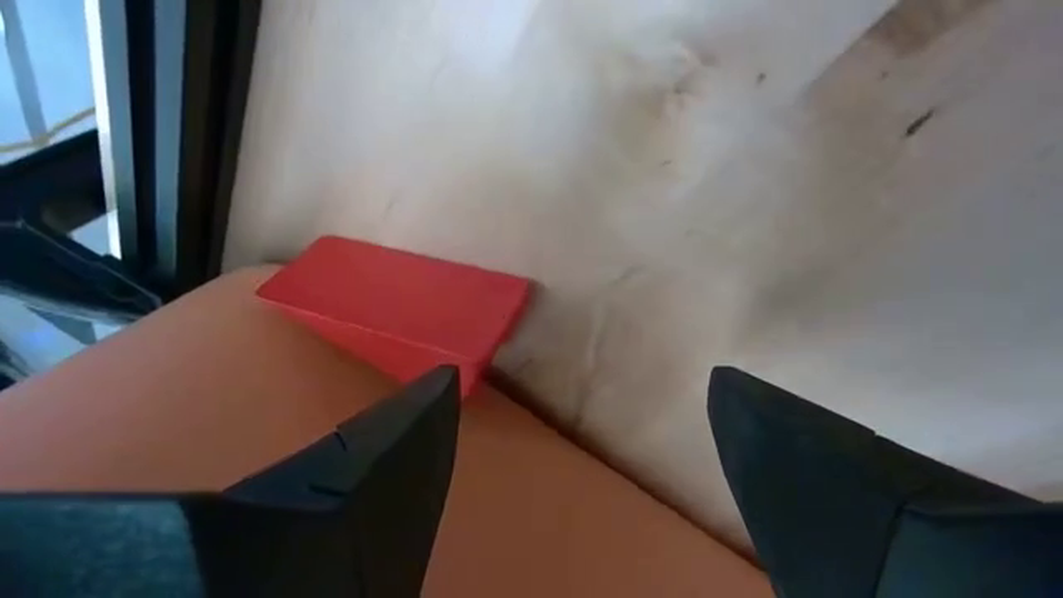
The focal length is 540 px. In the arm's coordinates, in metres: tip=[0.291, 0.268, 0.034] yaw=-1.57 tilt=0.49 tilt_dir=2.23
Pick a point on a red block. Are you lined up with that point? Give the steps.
Red block: pixel (399, 308)
Going straight down, the gripper lands at: (625, 316)
Error right in the picture: about -0.051 m
Error up in the picture: about 0.002 m
Picture right, in the arm's axes = (cos(yaw), sin(yaw)) = (cos(-1.57), sin(-1.57)) = (0.001, -1.000)
Picture up, in the arm's axes = (-sin(yaw), cos(yaw)) = (1.000, 0.001)
Move = error right * picture right + error up * picture up = -0.051 * (0.001, -1.000) + 0.002 * (1.000, 0.001) = (0.002, 0.051) m
New position = tip + move = (0.291, 0.268) + (0.002, 0.051) = (0.293, 0.319) m
Length of the move = sqrt(0.002^2 + 0.051^2) = 0.051 m
Lined up (within 0.02 m)? 0.051 >= 0.02, so no
